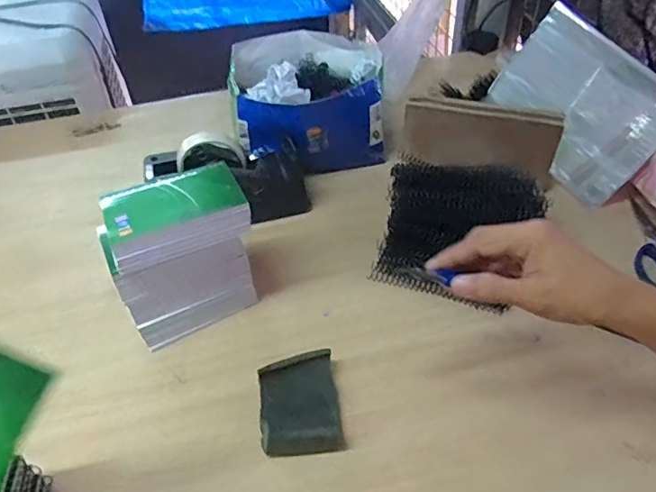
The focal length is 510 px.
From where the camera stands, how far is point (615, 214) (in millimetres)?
716

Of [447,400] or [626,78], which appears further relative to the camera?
[626,78]

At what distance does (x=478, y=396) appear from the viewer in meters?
0.52

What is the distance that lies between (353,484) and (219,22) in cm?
204.4

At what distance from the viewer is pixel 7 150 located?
2.821ft

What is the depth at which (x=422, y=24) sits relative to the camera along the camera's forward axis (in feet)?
3.43

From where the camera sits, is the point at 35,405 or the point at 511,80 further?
the point at 511,80

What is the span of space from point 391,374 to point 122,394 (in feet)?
0.92

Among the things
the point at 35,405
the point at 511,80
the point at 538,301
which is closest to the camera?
the point at 35,405

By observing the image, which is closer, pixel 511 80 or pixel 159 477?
pixel 159 477

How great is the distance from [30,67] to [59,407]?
0.67 meters

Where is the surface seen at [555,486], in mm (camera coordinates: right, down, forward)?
(196, 207, 452)

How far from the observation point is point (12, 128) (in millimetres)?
888

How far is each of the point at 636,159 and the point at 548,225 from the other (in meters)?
0.43

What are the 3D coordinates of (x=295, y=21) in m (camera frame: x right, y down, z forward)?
(-0.142, -0.961, 2.194)

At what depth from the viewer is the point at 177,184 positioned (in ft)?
1.70

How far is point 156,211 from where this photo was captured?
19.07 inches

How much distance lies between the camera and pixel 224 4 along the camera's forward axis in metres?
2.04

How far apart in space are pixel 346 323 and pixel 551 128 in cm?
38.1

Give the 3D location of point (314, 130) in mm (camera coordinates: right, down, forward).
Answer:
(-20, -159, 705)

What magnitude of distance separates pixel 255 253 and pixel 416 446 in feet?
0.99

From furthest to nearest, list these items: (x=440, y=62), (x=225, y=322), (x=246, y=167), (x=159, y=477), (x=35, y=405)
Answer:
(x=440, y=62) → (x=246, y=167) → (x=225, y=322) → (x=159, y=477) → (x=35, y=405)

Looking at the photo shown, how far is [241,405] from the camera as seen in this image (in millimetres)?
508
